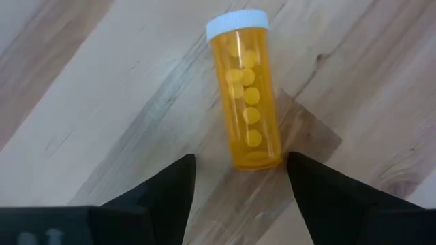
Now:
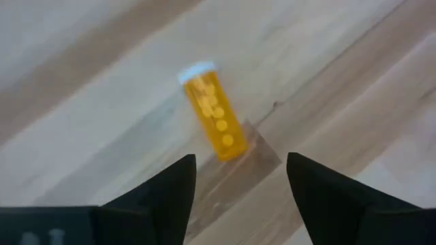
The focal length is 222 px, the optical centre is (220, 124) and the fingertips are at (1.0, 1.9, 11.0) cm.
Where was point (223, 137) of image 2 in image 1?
[247, 133]
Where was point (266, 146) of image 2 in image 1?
[316, 122]
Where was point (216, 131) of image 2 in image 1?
[240, 120]
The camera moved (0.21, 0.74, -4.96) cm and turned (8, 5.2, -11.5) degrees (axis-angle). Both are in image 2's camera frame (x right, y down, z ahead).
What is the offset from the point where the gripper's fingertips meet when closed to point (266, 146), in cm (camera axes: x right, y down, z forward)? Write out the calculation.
Match in image 1: (316, 122)
Lens distortion: small
Without the rotation = (316, 122) rotated by (-8, -5.2, 11.5) degrees = (290, 169)
Parallax in x = 290 − 266 = 24 px
Pixels from centre = 290 − 220 = 70 px
Depth = (focal length × move right − pixels from centre × move ahead) ÷ parallax = (222 × 0.21 − 70 × (-4.96)) ÷ 24 = (46.62 − (-347.2)) ÷ 24 = 393.82 ÷ 24 = 16.4 cm
Right of the camera = (x − centre x) × depth ÷ focal length = (266 − 220) × 16.4 ÷ 222 = 3.4 cm
Down from the camera = (y − centre y) × depth ÷ focal length = (146 − 124) × 16.4 ÷ 222 = 1.6 cm
From the fingertips = (right, down, depth) − fingertips = (3.4, 1.6, 16.4) − (1.0, 1.9, 11.0) = (2.4, -0.3, 5.4) cm
Between the fingers? no
